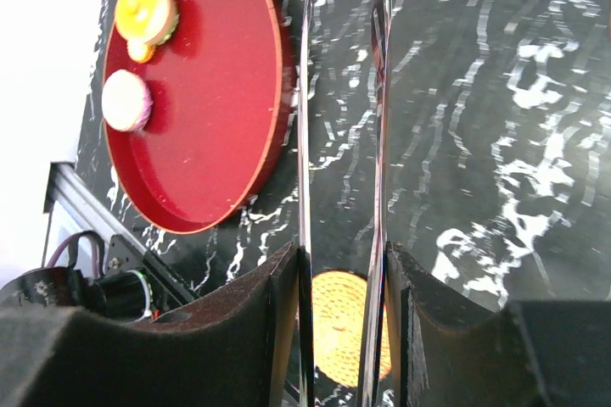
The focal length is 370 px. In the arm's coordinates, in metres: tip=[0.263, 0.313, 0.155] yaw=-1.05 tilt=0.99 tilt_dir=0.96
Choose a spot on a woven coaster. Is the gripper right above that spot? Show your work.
Woven coaster: pixel (338, 286)
Where the gripper would land: (451, 229)
Error right in the image ~ -0.096 m
Error up in the image ~ -0.051 m
Image right, in the arm's axes = (cos(yaw), sin(yaw)) = (cos(-1.05), sin(-1.05)) = (0.498, -0.867)
Image up, in the arm's axes = (-sin(yaw), cos(yaw)) = (0.867, 0.498)
Move = error right * image right + error up * image up = -0.096 * (0.498, -0.867) + (-0.051) * (0.867, 0.498) = (-0.092, 0.058) m
New position = tip + move = (0.263, 0.313) + (-0.092, 0.058) = (0.171, 0.371) m
Distance to move = sqrt((-0.092)**2 + 0.058**2) = 0.109 m
Lined up (within 0.02 m)? 0.109 >= 0.02, so no
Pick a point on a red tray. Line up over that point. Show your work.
Red tray: pixel (193, 164)
Where the gripper would land: (451, 229)
Error right in the image ~ -0.289 m
Error up in the image ~ 0.062 m
Image right, in the arm's axes = (cos(yaw), sin(yaw)) = (cos(-1.05), sin(-1.05)) = (0.498, -0.867)
Image up, in the arm's axes = (-sin(yaw), cos(yaw)) = (0.867, 0.498)
Move = error right * image right + error up * image up = -0.289 * (0.498, -0.867) + 0.062 * (0.867, 0.498) = (-0.090, 0.281) m
New position = tip + move = (0.263, 0.313) + (-0.090, 0.281) = (0.173, 0.594) m
Distance to move = sqrt((-0.090)**2 + 0.281**2) = 0.295 m
Lined up to begin with (within 0.02 m)? 0.295 >= 0.02, so no
